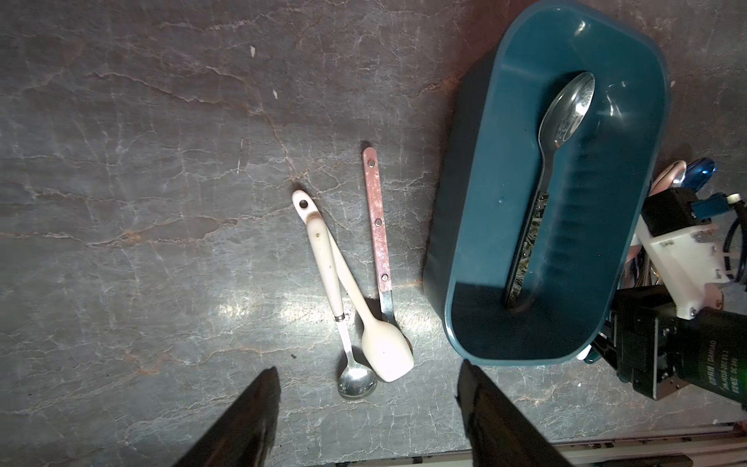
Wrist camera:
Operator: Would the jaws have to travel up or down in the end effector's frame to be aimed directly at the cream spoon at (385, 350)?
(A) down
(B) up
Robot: (A) down
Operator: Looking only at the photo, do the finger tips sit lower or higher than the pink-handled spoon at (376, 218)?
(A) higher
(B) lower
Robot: (B) lower
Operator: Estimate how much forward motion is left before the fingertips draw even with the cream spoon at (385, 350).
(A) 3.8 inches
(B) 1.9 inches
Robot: (A) 3.8 inches
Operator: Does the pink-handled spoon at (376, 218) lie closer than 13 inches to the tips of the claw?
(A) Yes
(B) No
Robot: (A) Yes
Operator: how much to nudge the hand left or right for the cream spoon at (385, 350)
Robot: right by 0.5 inches
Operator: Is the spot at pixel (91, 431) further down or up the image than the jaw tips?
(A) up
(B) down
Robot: (B) down
